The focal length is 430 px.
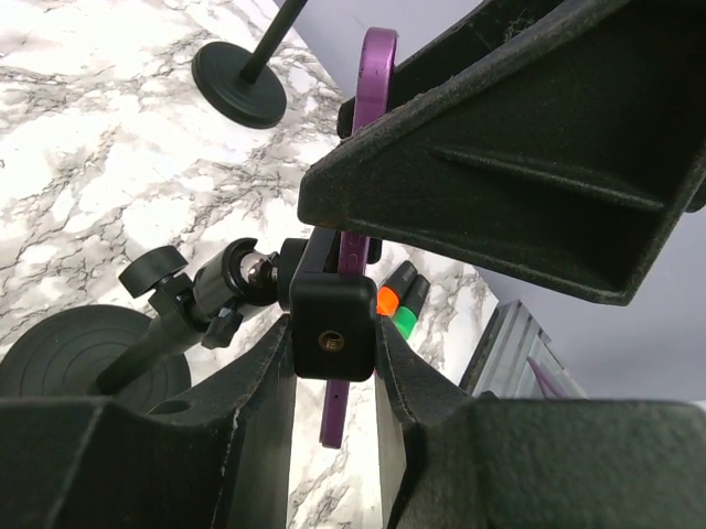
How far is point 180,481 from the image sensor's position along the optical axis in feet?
0.172

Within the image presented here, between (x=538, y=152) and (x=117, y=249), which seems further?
(x=117, y=249)

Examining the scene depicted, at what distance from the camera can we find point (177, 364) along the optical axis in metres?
0.313

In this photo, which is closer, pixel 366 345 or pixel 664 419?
pixel 664 419

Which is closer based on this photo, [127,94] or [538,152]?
[538,152]

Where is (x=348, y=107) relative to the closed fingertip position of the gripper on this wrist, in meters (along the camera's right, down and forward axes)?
(0.003, -0.083, 0.022)

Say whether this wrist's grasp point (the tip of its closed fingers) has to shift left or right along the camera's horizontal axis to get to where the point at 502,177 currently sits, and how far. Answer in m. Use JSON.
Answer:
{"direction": "right", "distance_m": 0.040}

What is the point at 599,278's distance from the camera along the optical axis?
0.325 ft

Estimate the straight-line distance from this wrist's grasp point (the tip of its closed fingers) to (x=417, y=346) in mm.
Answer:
374

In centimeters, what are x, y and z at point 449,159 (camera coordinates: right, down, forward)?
(2.1, -2.5, 9.7)

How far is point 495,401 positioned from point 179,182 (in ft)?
1.338

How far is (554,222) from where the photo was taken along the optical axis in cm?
10.0

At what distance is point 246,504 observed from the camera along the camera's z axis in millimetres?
71

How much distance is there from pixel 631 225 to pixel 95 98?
1.395 ft

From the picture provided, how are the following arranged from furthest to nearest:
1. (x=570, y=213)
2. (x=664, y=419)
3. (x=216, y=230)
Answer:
(x=216, y=230), (x=570, y=213), (x=664, y=419)

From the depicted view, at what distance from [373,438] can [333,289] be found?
0.329m

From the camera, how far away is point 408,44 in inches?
23.59

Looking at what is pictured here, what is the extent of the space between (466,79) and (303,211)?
1.89 inches

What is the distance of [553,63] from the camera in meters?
0.085

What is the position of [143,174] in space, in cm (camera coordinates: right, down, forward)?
(-18.4, -8.3, 37.2)

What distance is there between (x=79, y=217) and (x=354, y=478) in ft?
1.011

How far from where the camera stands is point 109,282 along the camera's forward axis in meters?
0.316

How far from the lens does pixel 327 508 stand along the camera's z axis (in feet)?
1.144

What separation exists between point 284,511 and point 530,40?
12.1cm

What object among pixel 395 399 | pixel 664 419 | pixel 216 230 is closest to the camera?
pixel 664 419

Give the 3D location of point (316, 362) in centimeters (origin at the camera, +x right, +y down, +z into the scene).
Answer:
(-1.2, 2.7, 12.8)

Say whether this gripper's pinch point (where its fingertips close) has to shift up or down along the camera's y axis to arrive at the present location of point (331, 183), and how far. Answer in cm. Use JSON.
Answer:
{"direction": "up", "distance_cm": 4.0}
